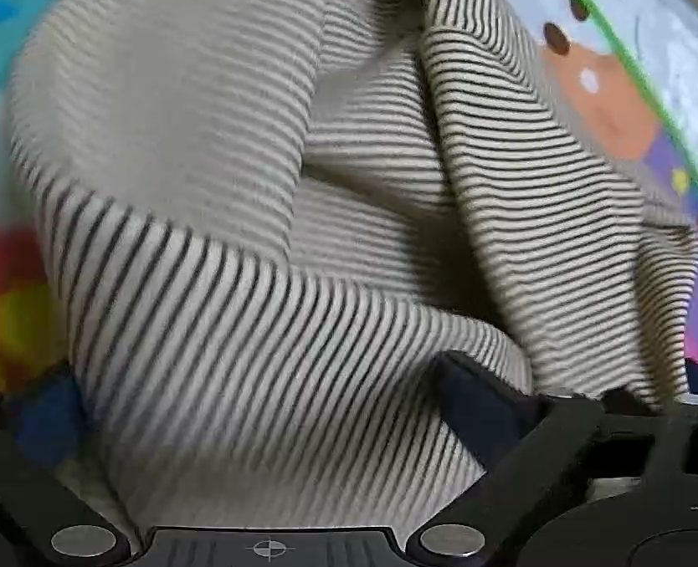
### What's the 3D distance pixel 603,28 to pixel 84,230? Round it. Say it as you would aloud.
Fourteen inches

### If I'm looking through this camera, how far away is pixel 480,395? Round it. Say it as you would aloud.
Five inches

### camera distance: pixel 84,230 less than pixel 215,66? (Y/N)
Y

### Answer this for the image: pixel 113,300 closer to the camera than pixel 603,28? (Y/N)
Y

### Give me the range from the camera to pixel 365,341. Round it. Say it as you would aloud.
Five inches

### How far does the camera sit from pixel 179,156? Round it. Say it as you would aloud.
Five inches

### what is distance between pixel 215,66 and pixel 365,341
Round it. Say it as you would aloud.
Three inches

